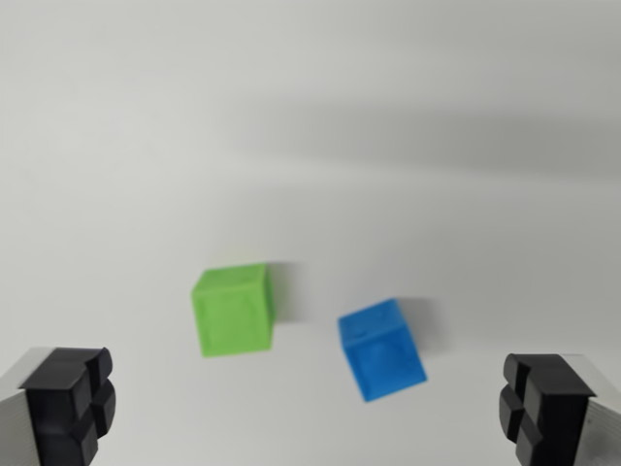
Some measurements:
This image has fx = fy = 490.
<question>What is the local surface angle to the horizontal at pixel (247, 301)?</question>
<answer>Around 2°.</answer>
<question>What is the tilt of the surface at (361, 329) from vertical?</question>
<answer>Around 2°.</answer>
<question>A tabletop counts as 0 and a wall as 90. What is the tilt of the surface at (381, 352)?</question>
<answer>Around 4°.</answer>
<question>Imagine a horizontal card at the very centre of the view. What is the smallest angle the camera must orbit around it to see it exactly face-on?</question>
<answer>Around 14°.</answer>
